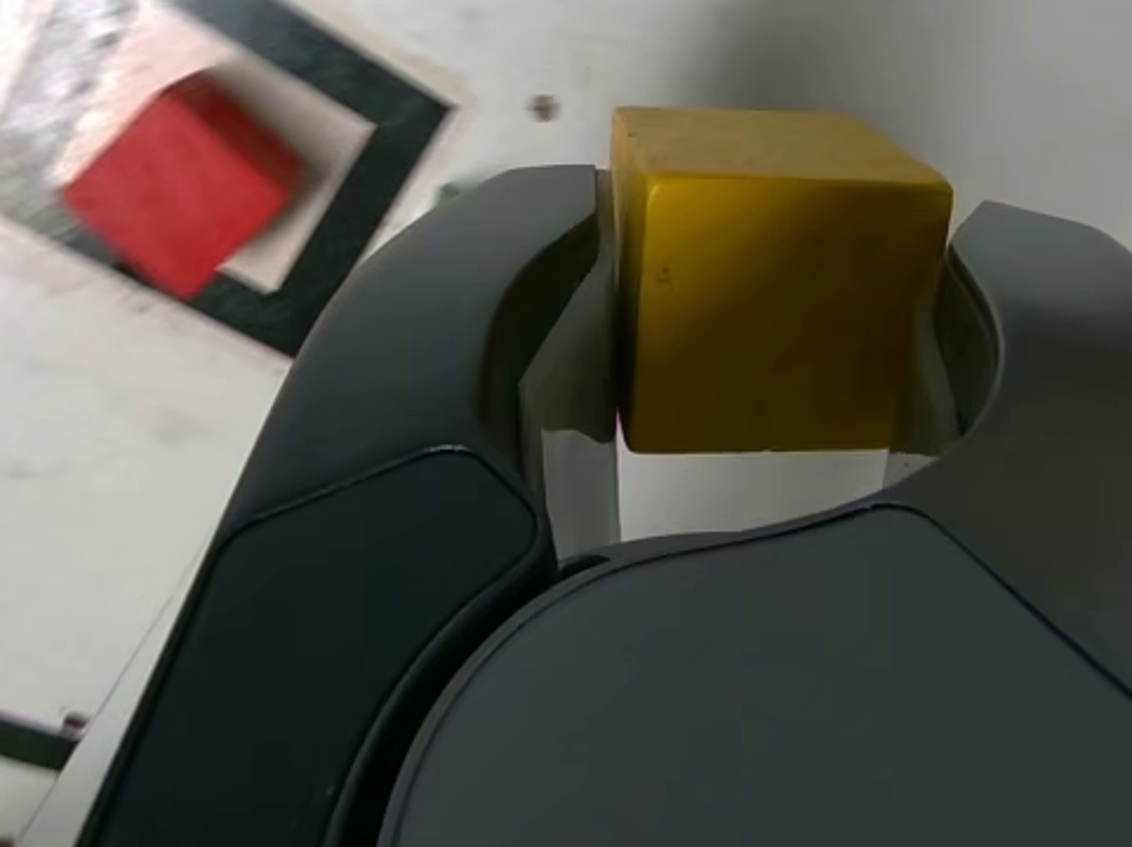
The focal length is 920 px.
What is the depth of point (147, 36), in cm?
25.7
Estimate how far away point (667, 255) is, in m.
0.102
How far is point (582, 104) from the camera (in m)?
0.283
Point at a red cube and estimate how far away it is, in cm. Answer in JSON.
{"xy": [172, 182], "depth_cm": 23.7}
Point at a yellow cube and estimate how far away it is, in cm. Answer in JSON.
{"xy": [775, 278], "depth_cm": 10.3}
